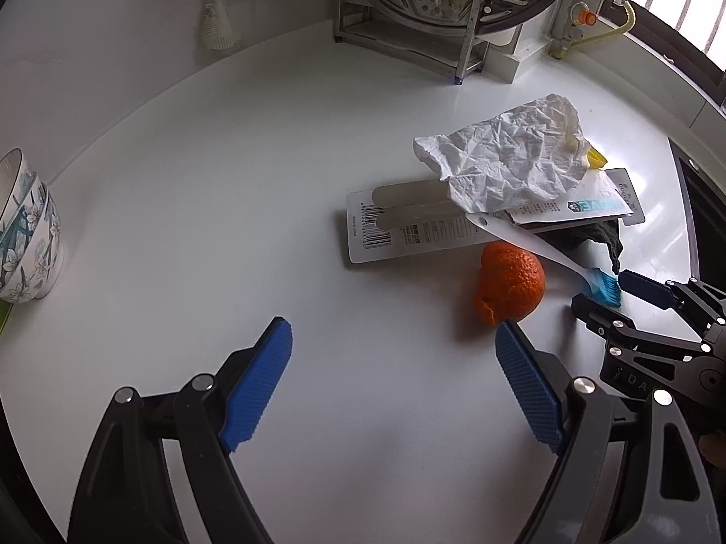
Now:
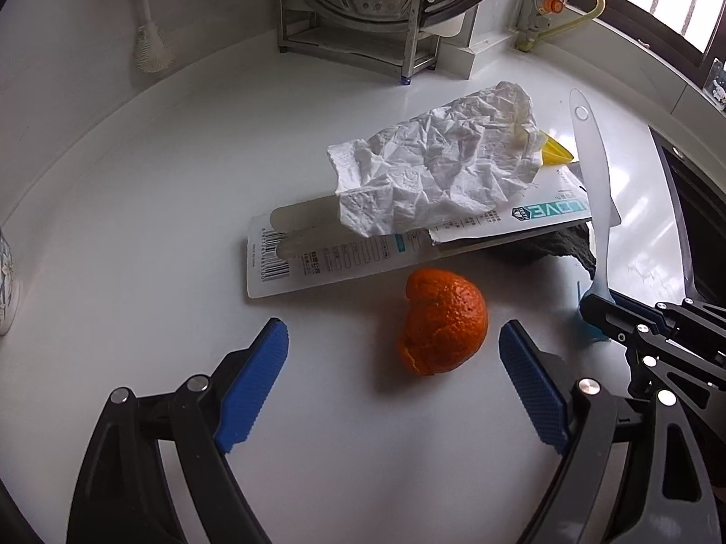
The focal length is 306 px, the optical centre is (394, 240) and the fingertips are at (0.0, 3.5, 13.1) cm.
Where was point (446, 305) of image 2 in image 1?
[518, 268]
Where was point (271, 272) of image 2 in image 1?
[373, 240]
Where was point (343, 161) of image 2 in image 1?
[434, 153]
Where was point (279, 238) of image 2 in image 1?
[379, 212]
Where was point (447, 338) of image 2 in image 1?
[518, 293]
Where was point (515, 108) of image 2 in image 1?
[565, 119]
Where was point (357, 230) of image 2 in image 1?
[463, 206]
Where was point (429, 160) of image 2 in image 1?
[503, 157]
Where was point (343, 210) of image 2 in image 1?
[452, 189]
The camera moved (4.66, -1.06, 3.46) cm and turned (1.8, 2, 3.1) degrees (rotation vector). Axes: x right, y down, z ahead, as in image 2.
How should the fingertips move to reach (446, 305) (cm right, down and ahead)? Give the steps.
In image 1: (518, 268)
Lens distortion: too large to triangulate
Depth ≈ 12.7 cm
Right of the camera = (x − centre x) × depth / focal length = (446 − 394) × 12.7 / 306 = 2.2 cm
Down from the camera = (y − centre y) × depth / focal length = (305 − 240) × 12.7 / 306 = 2.7 cm
From the fingertips = (right, down, depth) − fingertips = (2.2, 2.7, 12.7) − (0.0, 3.5, 13.1) = (2.2, -0.8, -0.4) cm
If I closed now, would that point be between the fingertips? maybe
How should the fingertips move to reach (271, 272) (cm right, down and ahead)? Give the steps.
In image 1: (373, 240)
Lens distortion: small
Corrected for the turn = (373, 240) rotated by (-1.8, -2, -3.1) degrees = (363, 251)
Shift in x = 363 − 271 = 92 px
Pixels from centre = 363 − 394 = -31 px
Depth = (focal length × move right − pixels from centre × move ahead) / shift = (306 × 4.66 − (-31) × 3.46) / 92 = (1425.96 − (-107.26)) / 92 = 1533.22 / 92 = 16.7 cm
Right of the camera ≈ -7.1 cm
Down from the camera ≈ 1.8 cm
From the fingertips = (right, down, depth) − fingertips = (-7.1, 1.8, 16.7) − (0.0, 3.5, 13.1) = (-7.1, -1.7, 3.6) cm
If I closed now, would that point be between the fingertips? no
